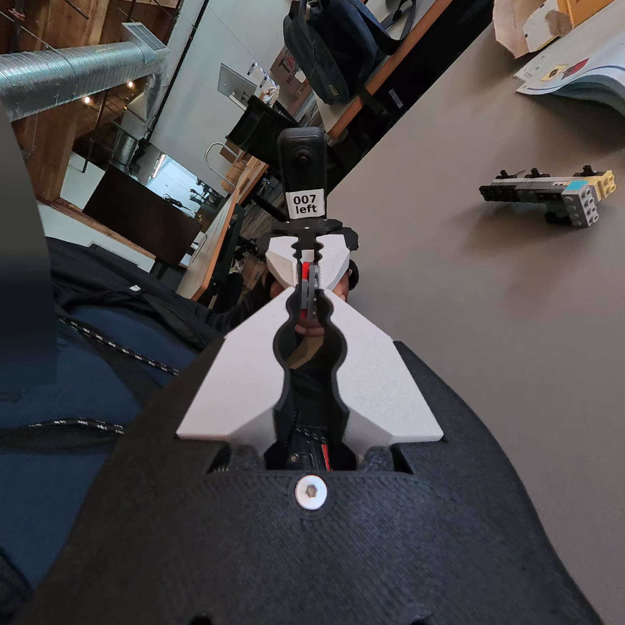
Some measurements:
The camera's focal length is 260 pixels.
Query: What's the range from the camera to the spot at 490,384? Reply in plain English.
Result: Somewhere near 0.2 m.
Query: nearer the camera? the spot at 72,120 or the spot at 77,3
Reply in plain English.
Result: The spot at 77,3.
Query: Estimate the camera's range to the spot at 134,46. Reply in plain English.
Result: Around 3.8 m.
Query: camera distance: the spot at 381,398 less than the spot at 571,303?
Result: yep
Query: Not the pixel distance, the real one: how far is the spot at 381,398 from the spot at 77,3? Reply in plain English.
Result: 5.3 m
